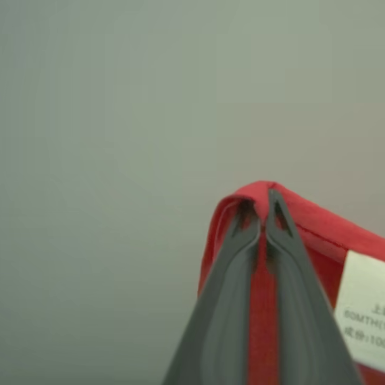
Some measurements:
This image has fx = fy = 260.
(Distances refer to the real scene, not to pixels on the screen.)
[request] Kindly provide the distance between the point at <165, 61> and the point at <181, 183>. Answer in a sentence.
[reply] A string stretched from the point at <165, 61> to the point at <181, 183> would measure 142 mm.
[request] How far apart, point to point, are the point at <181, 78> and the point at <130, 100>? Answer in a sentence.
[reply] A straight line from the point at <181, 78> to the point at <130, 100> would be 66 mm long.
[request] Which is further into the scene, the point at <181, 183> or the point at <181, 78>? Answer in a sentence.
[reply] Between the point at <181, 183> and the point at <181, 78>, the more distant from the lens is the point at <181, 183>.
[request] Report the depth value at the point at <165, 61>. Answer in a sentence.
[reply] The estimated depth of the point at <165, 61> from the camera is 291 mm.
